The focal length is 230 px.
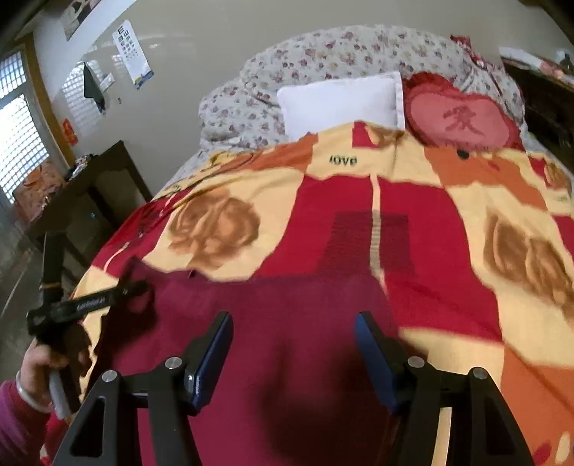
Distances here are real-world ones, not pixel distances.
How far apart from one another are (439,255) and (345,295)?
0.152 meters

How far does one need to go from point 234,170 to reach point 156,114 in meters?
1.222

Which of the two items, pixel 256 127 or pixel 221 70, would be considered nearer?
pixel 256 127

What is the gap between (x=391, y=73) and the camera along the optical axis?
566 mm

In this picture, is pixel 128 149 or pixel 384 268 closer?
pixel 384 268

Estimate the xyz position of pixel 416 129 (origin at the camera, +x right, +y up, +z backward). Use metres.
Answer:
(0.389, 0.326, -0.588)

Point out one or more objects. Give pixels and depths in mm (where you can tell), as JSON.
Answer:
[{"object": "bed", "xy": [275, 221], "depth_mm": 368}, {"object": "white pillow", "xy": [342, 100], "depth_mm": 616}, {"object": "red heart cushion", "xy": [460, 119], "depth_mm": 486}, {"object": "garment", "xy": [288, 309]}]

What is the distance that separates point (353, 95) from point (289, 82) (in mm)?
244

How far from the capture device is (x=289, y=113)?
695 mm

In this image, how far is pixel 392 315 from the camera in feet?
0.514

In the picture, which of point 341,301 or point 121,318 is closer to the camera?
point 341,301

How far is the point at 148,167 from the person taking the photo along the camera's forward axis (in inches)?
59.73

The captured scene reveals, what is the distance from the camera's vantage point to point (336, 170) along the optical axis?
40.2 centimetres

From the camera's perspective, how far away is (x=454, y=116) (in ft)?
1.634

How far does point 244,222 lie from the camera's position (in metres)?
0.371

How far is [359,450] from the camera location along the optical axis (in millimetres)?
90

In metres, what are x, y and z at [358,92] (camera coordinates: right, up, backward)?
(0.212, 0.435, -0.599)

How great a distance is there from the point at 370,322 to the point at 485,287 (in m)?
0.179
